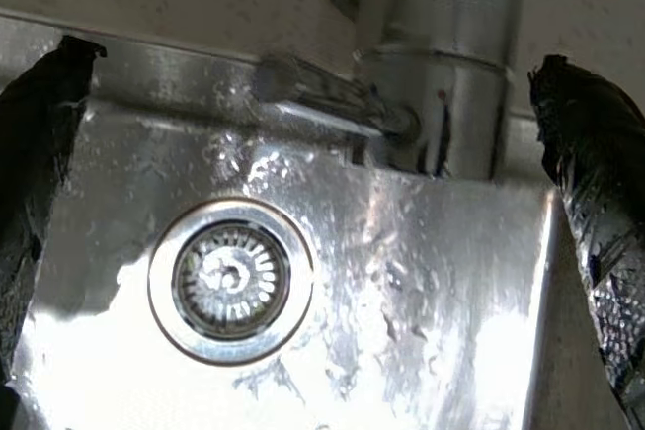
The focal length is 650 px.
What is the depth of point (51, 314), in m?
0.436
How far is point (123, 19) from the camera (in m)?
0.245
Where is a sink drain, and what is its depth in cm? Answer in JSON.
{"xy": [231, 270], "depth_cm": 44.9}
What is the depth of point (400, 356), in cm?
45.7
